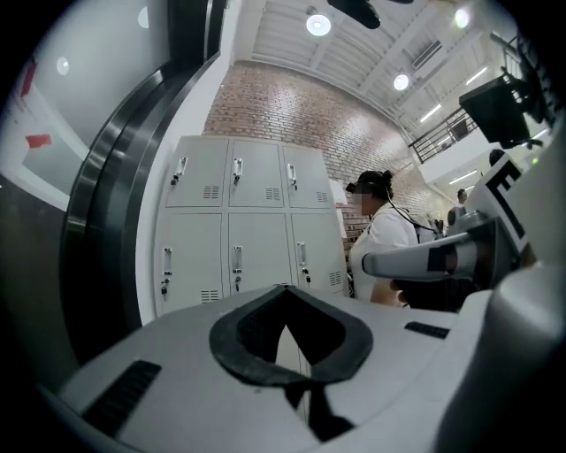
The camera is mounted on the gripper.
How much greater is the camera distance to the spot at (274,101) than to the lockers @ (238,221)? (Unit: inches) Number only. 38.3
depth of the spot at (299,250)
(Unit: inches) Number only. 24.0
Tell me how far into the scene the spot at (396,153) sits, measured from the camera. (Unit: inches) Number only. 107.2
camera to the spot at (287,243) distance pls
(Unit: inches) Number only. 23.7
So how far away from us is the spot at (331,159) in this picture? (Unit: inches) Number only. 60.5
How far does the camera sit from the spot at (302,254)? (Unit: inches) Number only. 24.0
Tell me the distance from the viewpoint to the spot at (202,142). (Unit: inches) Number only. 23.4
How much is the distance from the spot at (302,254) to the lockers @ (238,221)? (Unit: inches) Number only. 12.7
